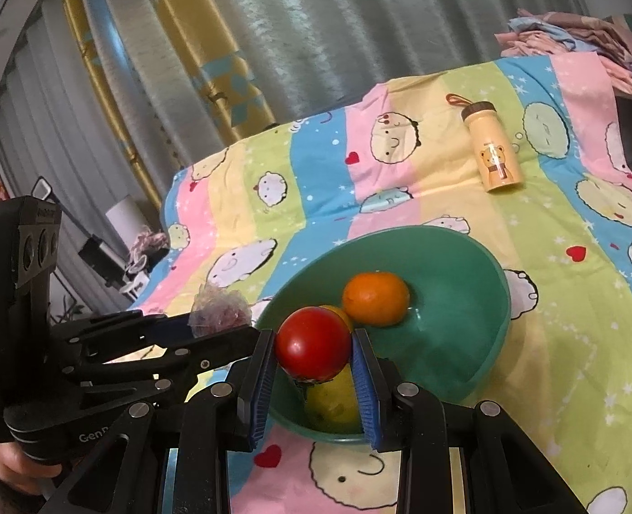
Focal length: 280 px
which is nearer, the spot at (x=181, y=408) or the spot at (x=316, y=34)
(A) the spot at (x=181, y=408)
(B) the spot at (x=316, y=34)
A
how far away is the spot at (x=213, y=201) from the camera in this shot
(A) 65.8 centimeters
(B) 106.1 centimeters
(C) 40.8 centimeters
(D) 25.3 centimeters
A
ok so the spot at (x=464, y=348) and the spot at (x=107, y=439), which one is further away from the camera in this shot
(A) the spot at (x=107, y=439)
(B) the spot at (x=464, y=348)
B
